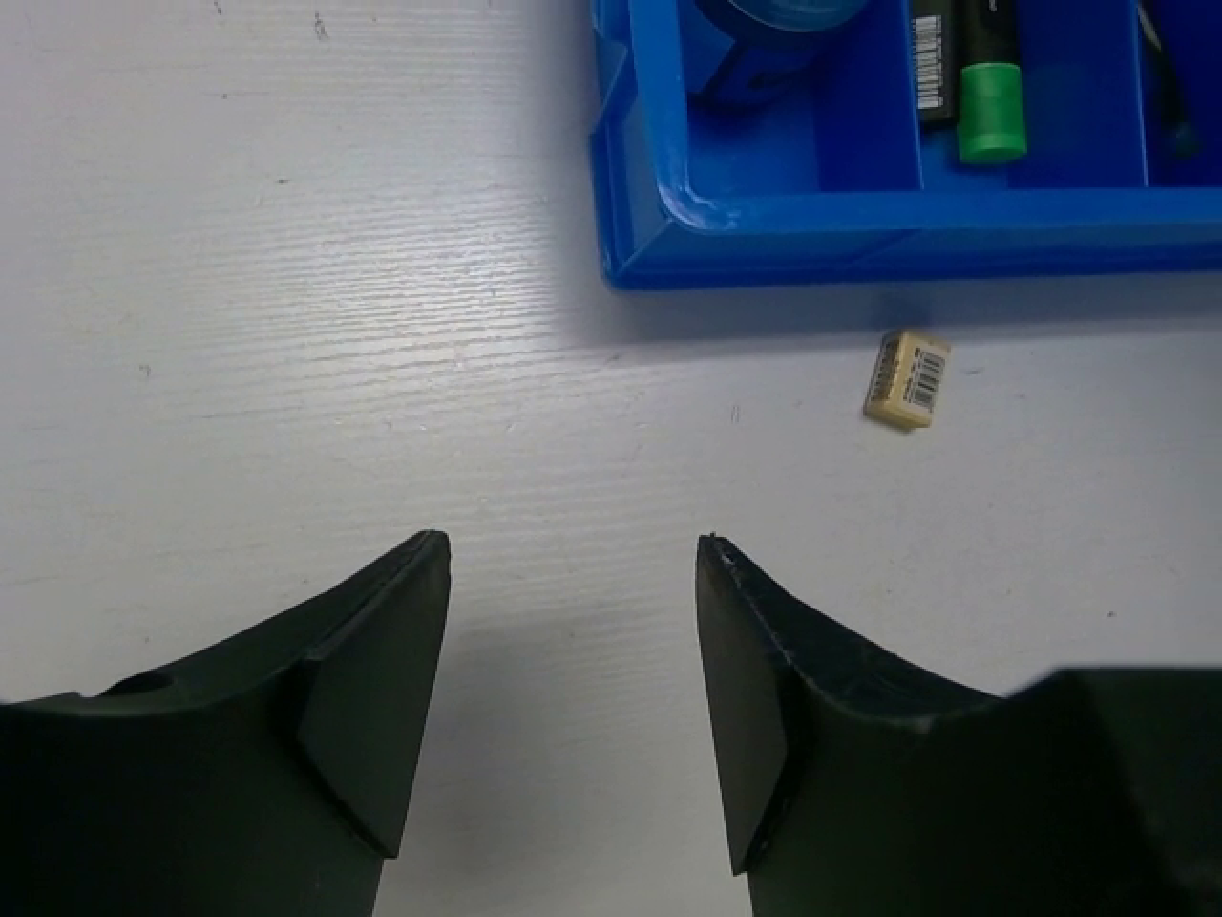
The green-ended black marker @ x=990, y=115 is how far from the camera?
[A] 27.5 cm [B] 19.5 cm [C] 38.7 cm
[A]
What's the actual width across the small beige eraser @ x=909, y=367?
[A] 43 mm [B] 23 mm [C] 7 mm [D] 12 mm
[B]
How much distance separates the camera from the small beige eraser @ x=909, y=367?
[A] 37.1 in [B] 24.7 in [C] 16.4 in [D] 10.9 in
[D]
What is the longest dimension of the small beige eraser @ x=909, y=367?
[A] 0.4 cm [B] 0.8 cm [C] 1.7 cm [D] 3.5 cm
[D]
